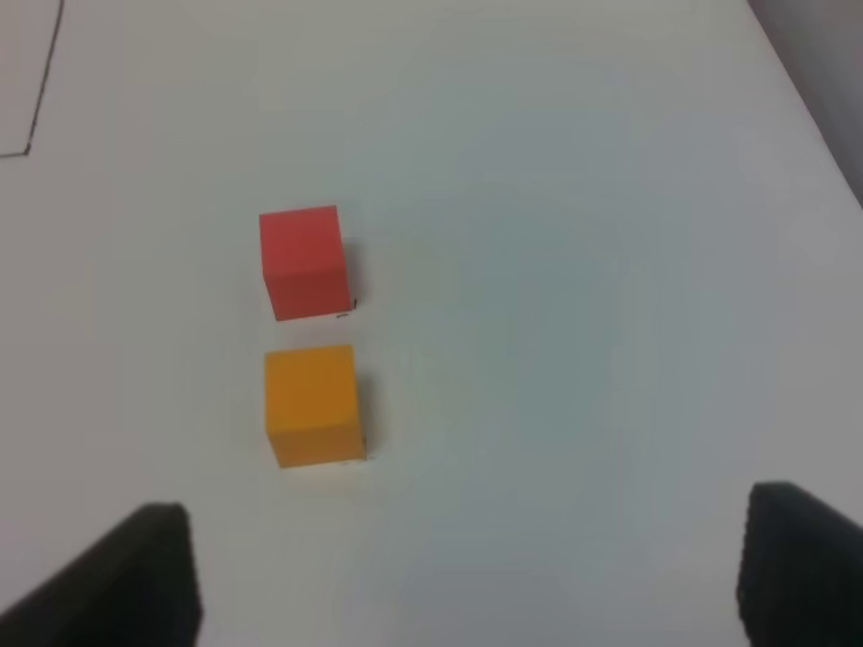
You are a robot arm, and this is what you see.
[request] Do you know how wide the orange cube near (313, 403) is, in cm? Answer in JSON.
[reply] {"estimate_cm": 4.0}
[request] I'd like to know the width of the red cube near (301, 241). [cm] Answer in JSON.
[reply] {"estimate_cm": 3.9}
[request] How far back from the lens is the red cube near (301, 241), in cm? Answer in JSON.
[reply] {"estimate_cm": 40.3}
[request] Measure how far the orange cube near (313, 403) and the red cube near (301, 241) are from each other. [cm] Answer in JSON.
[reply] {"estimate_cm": 9.1}
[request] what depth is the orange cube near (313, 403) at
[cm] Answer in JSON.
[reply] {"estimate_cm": 35.4}
